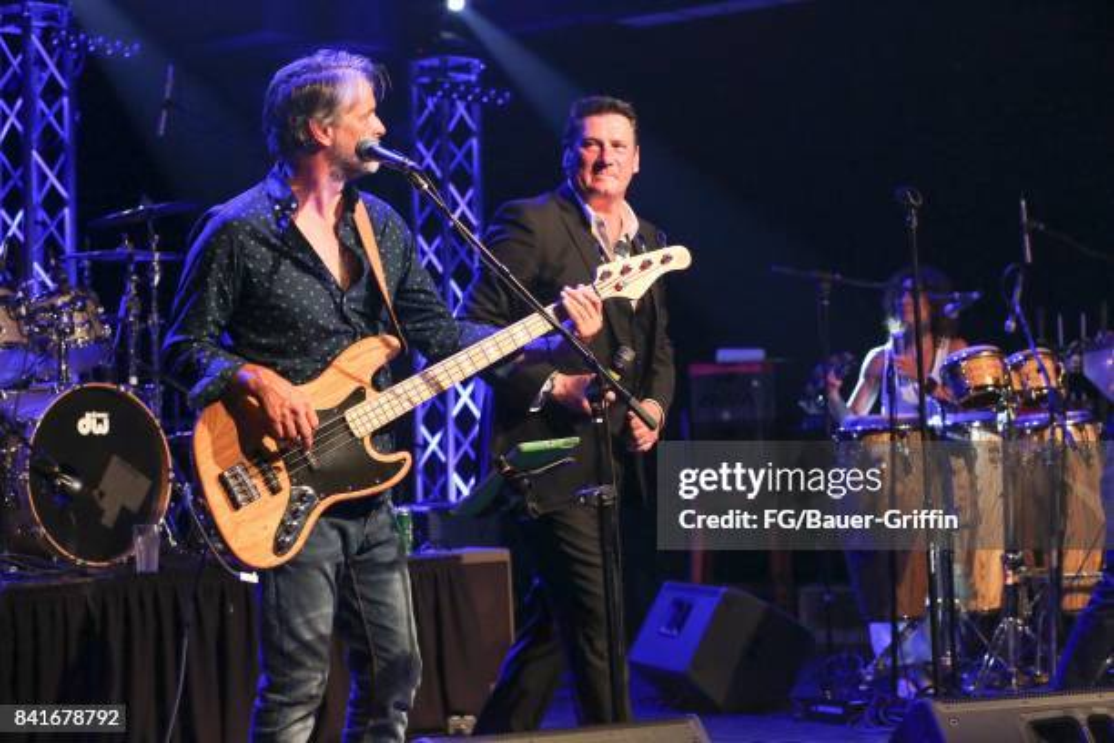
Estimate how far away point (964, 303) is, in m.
8.461
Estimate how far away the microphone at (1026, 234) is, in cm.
807.8
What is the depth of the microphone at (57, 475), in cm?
725.4
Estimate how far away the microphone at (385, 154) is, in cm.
412.5
